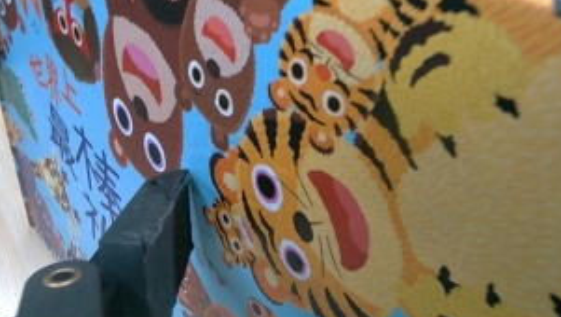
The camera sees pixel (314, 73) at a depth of 6.1 cm.
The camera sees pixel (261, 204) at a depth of 8.0 cm.
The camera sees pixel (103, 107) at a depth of 13.4 cm.
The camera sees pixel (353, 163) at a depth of 6.1 cm.
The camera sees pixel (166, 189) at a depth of 8.7 cm.
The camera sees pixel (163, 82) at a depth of 9.1 cm.
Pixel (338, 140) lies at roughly 6.2 cm from the camera.
